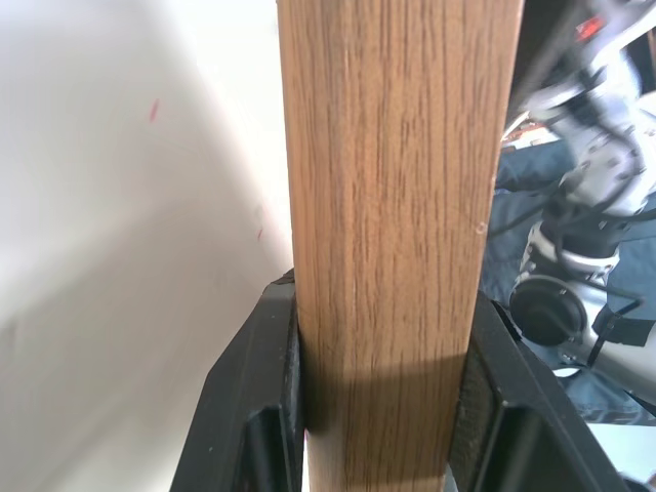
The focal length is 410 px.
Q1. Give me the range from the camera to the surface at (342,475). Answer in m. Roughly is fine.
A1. Measured from the camera, the surface at (342,475) is 0.07 metres away.

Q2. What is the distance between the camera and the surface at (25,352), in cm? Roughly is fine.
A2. The estimated depth of the surface at (25,352) from the camera is 9 centimetres.

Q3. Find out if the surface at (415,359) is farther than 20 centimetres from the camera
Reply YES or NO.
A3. NO.

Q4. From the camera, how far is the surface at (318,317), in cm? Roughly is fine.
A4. The distance from the camera to the surface at (318,317) is 6 centimetres.

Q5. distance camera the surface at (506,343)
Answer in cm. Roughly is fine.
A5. In this image, the depth of the surface at (506,343) is roughly 7 centimetres.

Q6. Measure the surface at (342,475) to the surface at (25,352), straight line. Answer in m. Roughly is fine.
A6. A straight line from the surface at (342,475) to the surface at (25,352) would be 0.08 metres long.

